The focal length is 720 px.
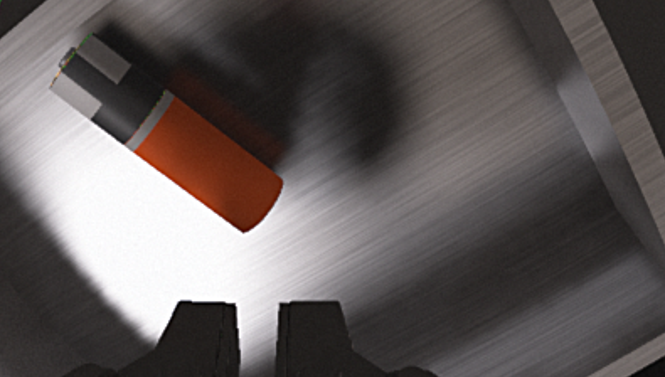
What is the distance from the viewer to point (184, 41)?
0.141 metres

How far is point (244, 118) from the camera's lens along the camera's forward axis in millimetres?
149

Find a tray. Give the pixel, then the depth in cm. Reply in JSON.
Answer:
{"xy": [329, 95], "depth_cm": 14.7}

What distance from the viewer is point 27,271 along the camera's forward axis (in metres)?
0.165

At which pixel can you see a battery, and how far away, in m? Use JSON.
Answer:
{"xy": [165, 133], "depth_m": 0.135}

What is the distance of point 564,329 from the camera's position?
143 mm

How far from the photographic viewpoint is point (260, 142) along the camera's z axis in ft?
0.497

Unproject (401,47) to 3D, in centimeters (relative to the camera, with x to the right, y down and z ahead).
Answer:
(1.4, -2.8, 14.3)

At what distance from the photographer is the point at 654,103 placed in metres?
0.153

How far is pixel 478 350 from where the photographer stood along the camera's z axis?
0.154 meters

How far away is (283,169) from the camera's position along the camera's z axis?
0.507 ft

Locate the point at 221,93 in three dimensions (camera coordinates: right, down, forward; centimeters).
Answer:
(-2.3, -2.0, 14.6)
